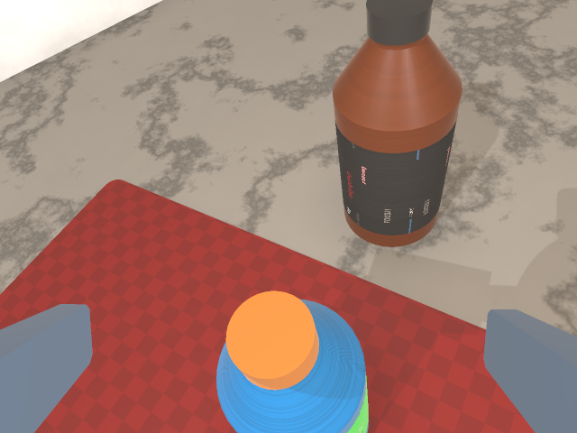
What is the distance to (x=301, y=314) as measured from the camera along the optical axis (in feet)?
0.471

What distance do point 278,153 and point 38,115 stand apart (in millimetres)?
288

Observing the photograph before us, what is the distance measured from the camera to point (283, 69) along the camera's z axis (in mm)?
446

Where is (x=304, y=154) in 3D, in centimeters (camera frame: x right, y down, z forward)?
(1.4, -5.3, 36.9)

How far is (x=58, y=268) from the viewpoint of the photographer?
1.110 feet

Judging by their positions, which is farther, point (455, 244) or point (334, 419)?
point (455, 244)

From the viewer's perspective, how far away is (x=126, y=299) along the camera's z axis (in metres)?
0.311

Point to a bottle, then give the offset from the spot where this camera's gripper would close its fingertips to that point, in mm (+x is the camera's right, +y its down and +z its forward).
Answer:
(291, 369), offset (1, 18, 24)

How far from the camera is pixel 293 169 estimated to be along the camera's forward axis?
14.23 inches

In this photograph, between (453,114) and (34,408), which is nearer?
(34,408)

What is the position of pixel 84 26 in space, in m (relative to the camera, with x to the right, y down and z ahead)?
(-0.261, -0.243, 0.547)

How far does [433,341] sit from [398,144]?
0.122 metres

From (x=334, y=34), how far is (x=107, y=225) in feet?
1.014

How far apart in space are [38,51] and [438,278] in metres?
0.541

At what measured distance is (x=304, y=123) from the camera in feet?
1.289

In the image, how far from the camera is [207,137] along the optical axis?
0.403 metres

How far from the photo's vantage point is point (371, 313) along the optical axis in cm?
27.4

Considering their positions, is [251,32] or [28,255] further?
[251,32]
